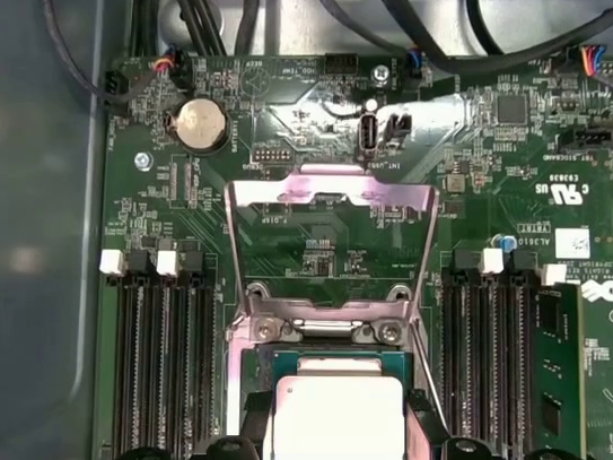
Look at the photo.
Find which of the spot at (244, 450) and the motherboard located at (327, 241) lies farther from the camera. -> the motherboard located at (327, 241)
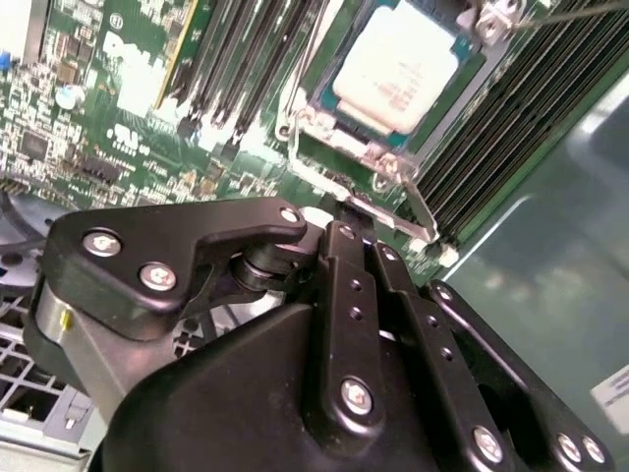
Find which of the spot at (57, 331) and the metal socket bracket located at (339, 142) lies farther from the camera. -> the metal socket bracket located at (339, 142)
